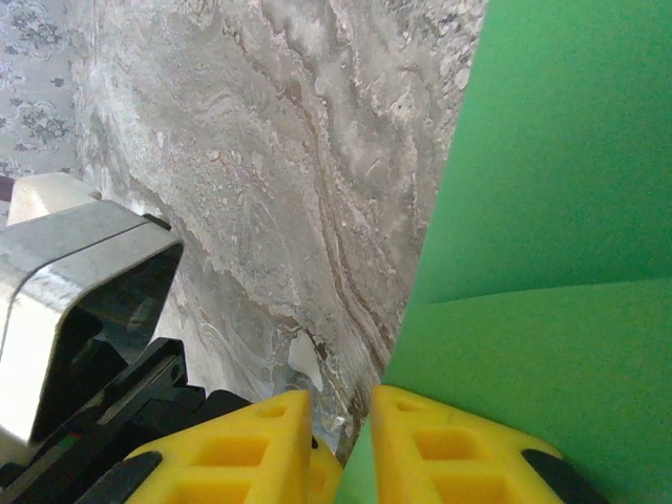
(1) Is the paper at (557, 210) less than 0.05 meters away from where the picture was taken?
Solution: No.
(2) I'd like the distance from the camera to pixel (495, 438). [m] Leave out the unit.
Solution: 0.066
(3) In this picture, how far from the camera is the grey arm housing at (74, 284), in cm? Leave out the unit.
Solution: 7.5
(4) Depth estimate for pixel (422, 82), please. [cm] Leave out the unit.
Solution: 9.5
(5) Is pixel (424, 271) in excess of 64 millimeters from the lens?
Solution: Yes.
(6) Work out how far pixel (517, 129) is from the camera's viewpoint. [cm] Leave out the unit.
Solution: 7.3
